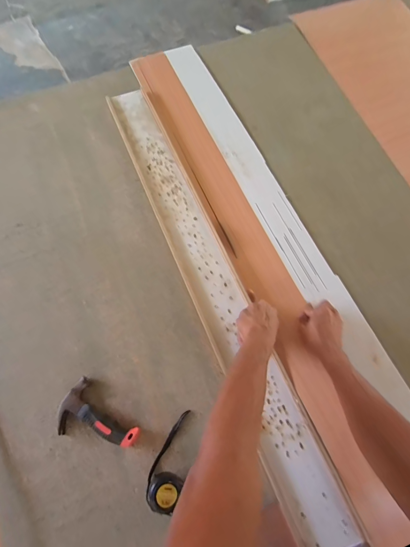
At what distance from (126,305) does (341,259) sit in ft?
1.634

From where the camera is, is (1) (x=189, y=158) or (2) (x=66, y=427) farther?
(1) (x=189, y=158)

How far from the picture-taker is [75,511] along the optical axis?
533mm

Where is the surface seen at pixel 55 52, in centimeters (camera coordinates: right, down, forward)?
(-99.0, -146.3, 215.6)

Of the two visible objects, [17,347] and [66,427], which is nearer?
[66,427]

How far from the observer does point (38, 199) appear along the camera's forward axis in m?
0.800

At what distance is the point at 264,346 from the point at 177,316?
0.782 ft

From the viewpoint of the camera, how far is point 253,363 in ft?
1.476

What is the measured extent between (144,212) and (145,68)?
0.509 metres

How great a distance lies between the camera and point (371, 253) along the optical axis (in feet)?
2.341

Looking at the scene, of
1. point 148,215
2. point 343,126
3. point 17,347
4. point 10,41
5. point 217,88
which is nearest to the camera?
point 17,347

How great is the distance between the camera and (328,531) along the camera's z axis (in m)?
0.496

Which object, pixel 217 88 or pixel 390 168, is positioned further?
pixel 217 88

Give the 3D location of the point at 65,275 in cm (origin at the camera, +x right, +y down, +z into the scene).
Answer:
(-31.3, 0.5, 71.2)

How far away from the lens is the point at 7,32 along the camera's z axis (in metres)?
2.103

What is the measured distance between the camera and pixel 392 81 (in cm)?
114.8

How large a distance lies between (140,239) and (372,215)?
0.562 metres

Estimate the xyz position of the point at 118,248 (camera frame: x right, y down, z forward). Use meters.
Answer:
(-0.204, -0.059, 0.746)

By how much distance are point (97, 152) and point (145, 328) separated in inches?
19.72

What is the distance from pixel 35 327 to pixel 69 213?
285mm

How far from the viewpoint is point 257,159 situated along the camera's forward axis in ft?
2.780

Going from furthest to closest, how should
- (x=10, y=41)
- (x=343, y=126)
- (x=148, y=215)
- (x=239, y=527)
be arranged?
(x=10, y=41) > (x=343, y=126) > (x=148, y=215) > (x=239, y=527)

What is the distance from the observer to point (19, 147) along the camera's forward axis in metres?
0.870
